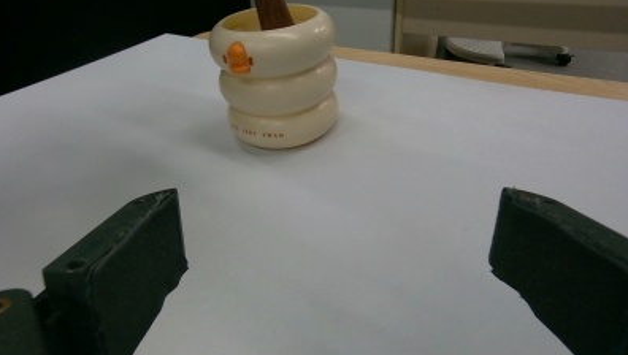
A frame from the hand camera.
Input: Pixel (x=143, y=241) — depth?
Output: around 7.5cm
Input: i need the depth for pixel (x=324, y=248)
Output: around 21.5cm
Input: How far off is pixel (x=560, y=274) from whoever took this picture?
Output: around 7.0cm
Input: I'm wondering how far pixel (x=624, y=222) is from pixel (x=451, y=114).
Output: around 15.7cm
Input: the depth at pixel (x=249, y=135)?
Output: around 29.3cm
Input: Need depth of pixel (x=451, y=114) from the camera.
Output: around 32.8cm
